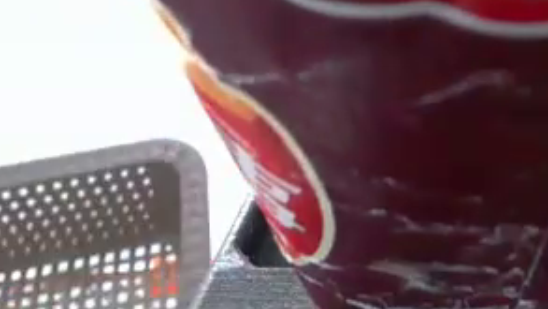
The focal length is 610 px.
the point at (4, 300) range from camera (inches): 18.7
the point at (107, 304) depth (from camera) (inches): 18.1
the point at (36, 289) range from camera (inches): 18.7
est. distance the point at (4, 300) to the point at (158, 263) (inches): 4.2
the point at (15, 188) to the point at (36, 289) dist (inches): 3.2
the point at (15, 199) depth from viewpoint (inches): 17.4
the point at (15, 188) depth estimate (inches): 17.2
